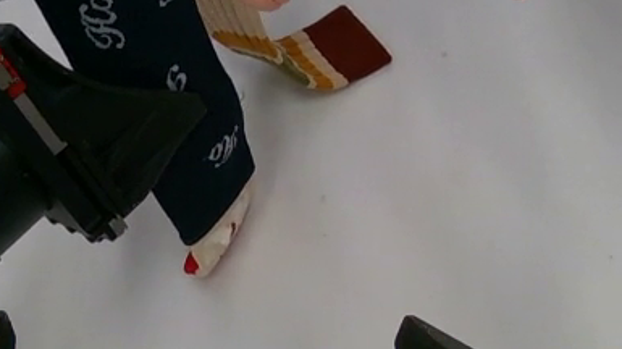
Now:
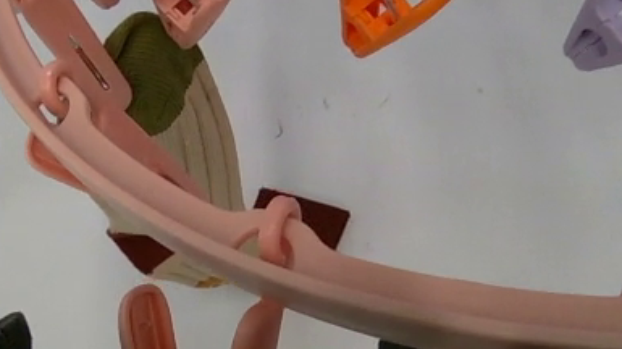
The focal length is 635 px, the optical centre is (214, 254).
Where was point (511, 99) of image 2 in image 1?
[475, 61]
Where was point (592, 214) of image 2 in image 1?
[557, 165]
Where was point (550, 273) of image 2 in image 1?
[513, 223]
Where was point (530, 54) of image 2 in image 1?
[495, 21]
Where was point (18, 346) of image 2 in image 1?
on the gripper
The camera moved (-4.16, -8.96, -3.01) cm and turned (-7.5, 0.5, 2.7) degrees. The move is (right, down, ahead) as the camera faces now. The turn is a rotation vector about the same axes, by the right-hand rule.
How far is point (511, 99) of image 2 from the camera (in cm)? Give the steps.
In image 1: (475, 61)
Lens distortion: small
Corrected for the turn = (475, 61) rotated by (7.5, -0.5, -2.7) degrees = (470, -46)
Parallax in y = -46 − 99 = -145 px
Pixels from centre = -46 − 254 = -300 px
Depth = (focal length × move down − pixels from centre × move ahead) / parallax = (635 × (-8.96) − (-300) × (-3.01)) / (-145) = (-5689.6 − 903) / (-145) = -6592.6 / (-145) = 45.5 cm
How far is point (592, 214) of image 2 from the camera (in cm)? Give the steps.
In image 1: (557, 165)
Lens distortion: small
Corrected for the turn = (557, 165) rotated by (7.5, -0.5, -2.7) degrees = (553, 62)
Parallax in y = 62 − 214 = -152 px
Pixels from centre = 62 − 254 = -192 px
Depth = (focal length × move down − pixels from centre × move ahead) / parallax = (635 × (-8.96) − (-192) × (-3.01)) / (-152) = (-5689.6 − 577.92) / (-152) = -6267.52 / (-152) = 41.2 cm
